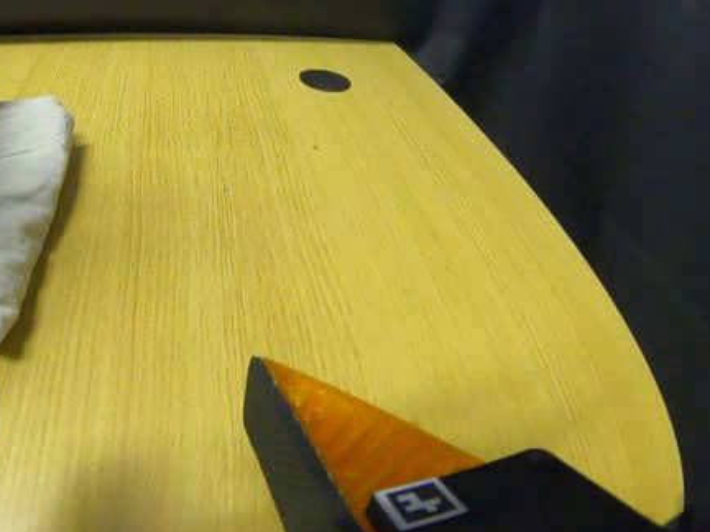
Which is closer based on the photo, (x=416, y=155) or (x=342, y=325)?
(x=342, y=325)

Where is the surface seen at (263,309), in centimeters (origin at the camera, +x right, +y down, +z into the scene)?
(-4.9, 2.7, 28.5)

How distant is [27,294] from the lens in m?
0.25

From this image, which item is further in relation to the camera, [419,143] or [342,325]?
[419,143]

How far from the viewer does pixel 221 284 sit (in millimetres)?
291

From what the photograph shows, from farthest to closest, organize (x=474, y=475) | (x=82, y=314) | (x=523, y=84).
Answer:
(x=523, y=84) → (x=82, y=314) → (x=474, y=475)

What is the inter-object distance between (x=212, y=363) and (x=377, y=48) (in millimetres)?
526

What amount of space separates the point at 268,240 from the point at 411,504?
0.26 metres

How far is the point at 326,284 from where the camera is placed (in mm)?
309

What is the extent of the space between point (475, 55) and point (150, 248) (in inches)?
22.43

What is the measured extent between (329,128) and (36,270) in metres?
0.28

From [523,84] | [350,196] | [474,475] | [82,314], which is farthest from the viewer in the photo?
[523,84]

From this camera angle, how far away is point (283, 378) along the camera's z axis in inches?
5.87

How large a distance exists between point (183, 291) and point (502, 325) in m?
0.19

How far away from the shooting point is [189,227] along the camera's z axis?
320 mm

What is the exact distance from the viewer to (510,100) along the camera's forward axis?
75.1 cm

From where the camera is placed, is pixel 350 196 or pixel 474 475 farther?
pixel 350 196

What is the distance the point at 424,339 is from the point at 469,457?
0.18m

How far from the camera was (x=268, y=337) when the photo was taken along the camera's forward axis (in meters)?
0.27

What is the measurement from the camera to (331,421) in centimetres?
13.1

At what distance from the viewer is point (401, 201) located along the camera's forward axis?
38.7 centimetres

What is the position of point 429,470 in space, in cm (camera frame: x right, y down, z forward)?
(2.1, 5.1, 11.0)

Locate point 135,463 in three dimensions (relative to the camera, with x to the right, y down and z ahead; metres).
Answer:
(-0.083, 0.102, 0.202)
